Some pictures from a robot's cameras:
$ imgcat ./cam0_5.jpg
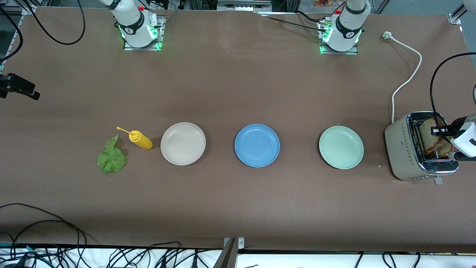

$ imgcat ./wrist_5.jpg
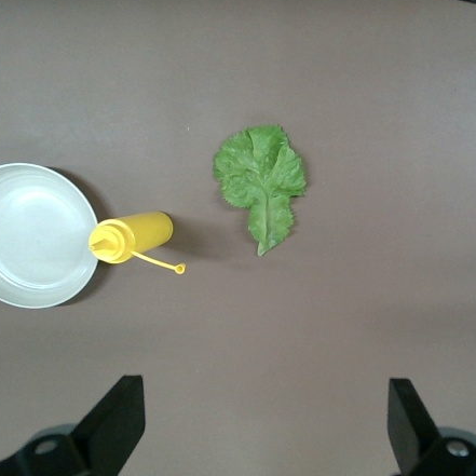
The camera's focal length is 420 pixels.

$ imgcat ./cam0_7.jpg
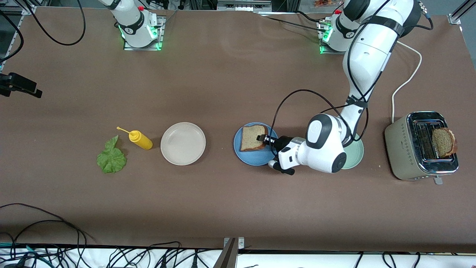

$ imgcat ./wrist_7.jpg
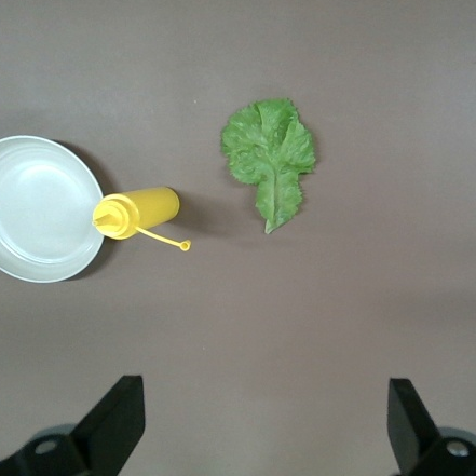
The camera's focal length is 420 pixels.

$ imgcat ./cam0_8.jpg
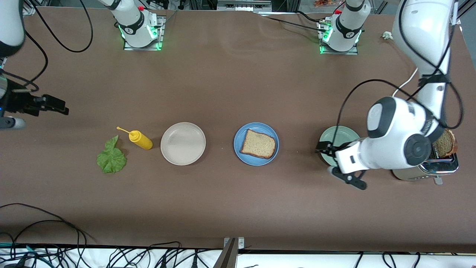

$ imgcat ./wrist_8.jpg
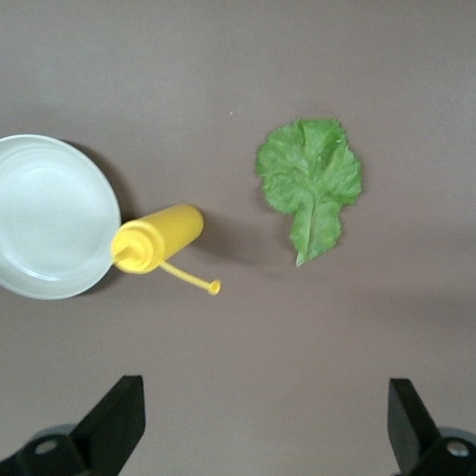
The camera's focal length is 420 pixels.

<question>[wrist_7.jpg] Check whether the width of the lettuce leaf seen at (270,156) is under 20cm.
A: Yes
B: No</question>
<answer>A</answer>
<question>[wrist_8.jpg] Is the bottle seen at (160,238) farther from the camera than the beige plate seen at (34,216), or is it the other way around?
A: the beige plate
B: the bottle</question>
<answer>A</answer>
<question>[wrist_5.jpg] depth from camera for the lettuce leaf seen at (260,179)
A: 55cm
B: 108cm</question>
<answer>A</answer>
